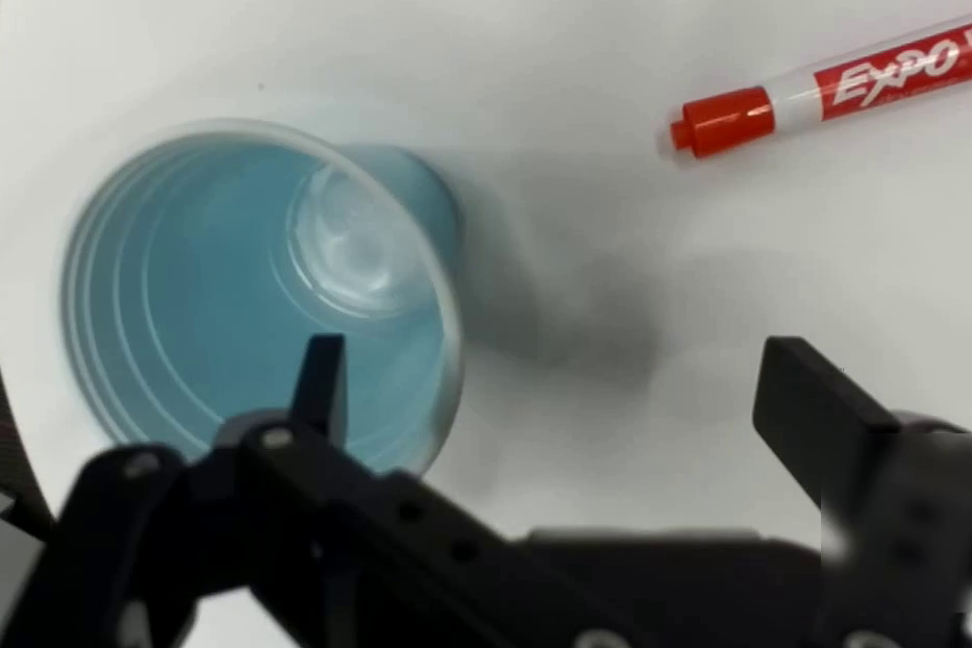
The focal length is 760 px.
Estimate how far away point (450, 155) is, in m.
0.262
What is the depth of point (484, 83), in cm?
25.4
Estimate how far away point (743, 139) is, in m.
0.231
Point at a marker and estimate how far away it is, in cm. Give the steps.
Pixel: (890, 79)
Endpoints: (860, 57), (874, 106)
Size in pixels = sqrt((874 - 860)^2 + (106 - 57)^2) = 51 px
True size ≈ 1.5 cm
Distance = focal length * true size / size in pixels = 760 * 1.5 / 51 = 22.4 cm
